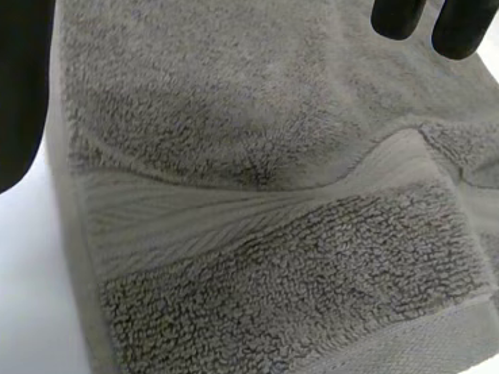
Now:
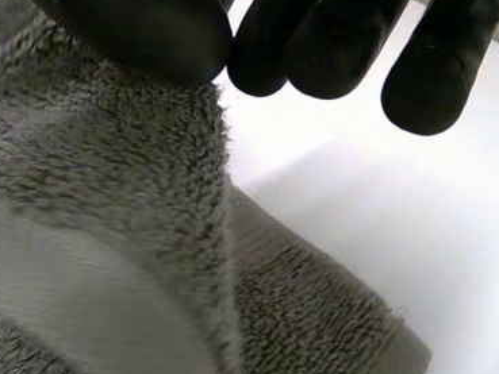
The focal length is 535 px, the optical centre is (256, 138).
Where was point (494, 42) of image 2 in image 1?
out of view
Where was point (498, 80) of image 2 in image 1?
out of view
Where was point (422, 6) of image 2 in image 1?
out of view
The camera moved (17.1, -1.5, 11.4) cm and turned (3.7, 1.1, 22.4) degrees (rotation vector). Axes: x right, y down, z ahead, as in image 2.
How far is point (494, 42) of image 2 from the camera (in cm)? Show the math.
In image 1: out of view, so can't triangulate
Depth ≈ 54.8 cm
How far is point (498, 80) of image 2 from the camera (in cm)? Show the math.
In image 1: out of view, so can't triangulate
Depth ≈ 46.9 cm
